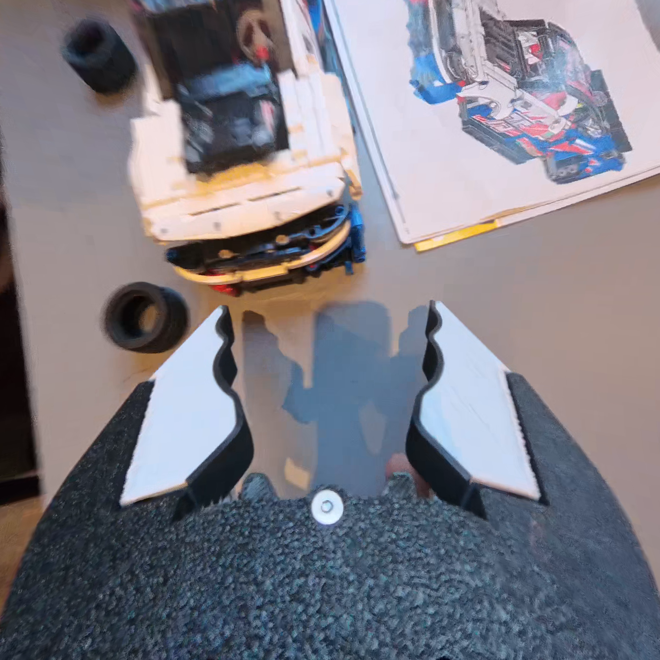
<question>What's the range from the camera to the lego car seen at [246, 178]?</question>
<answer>Close to 13.9 centimeters.</answer>
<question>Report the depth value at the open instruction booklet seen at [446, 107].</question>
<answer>18.8 centimeters from the camera.</answer>
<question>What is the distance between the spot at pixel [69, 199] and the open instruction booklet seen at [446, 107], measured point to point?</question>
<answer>It's about 28.5 centimeters.</answer>
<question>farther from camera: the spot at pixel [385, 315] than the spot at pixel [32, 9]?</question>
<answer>nope</answer>
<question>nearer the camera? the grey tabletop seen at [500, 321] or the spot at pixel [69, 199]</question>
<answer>It looks like the grey tabletop seen at [500, 321] is nearer.</answer>
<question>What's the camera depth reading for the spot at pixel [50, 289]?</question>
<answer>Depth: 20.1 centimeters.</answer>
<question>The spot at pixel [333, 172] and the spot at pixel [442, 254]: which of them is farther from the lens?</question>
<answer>Probably the spot at pixel [442, 254].</answer>
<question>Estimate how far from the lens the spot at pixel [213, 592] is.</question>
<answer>About 4.1 centimeters.</answer>
